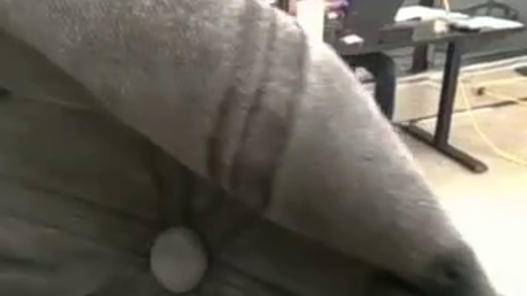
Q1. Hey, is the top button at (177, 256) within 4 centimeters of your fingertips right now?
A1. yes

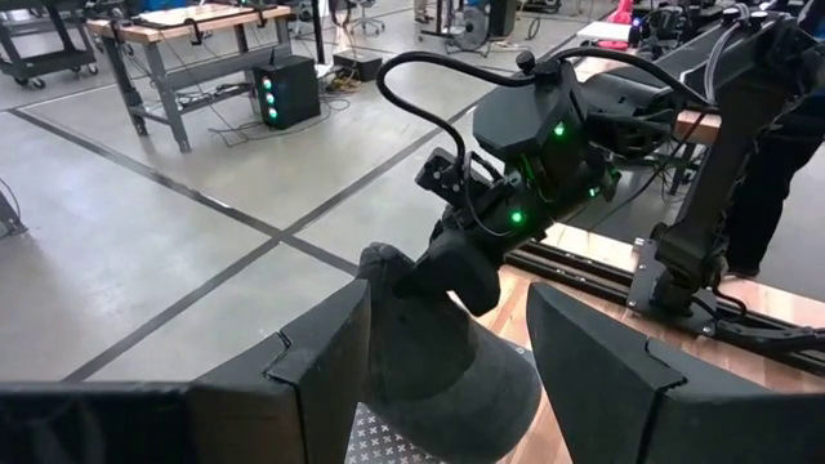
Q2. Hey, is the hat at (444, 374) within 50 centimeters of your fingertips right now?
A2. yes

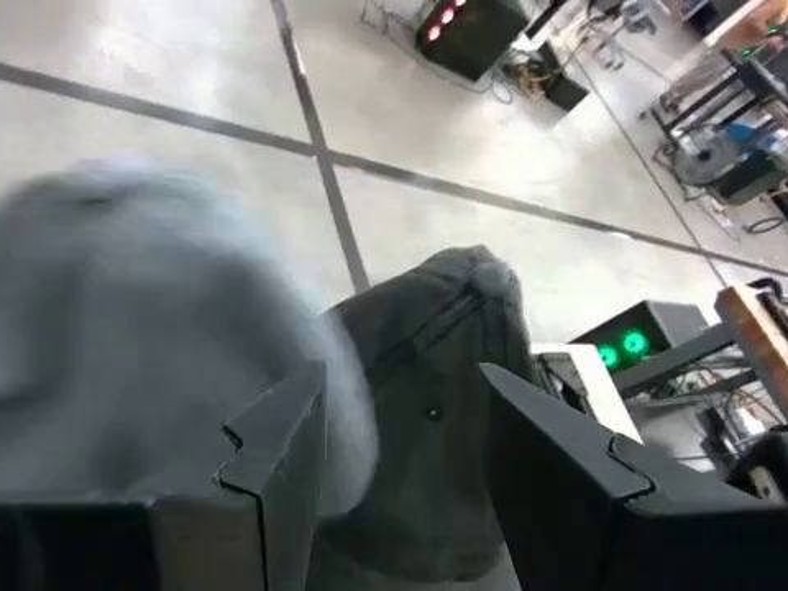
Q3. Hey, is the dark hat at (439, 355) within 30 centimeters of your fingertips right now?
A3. yes

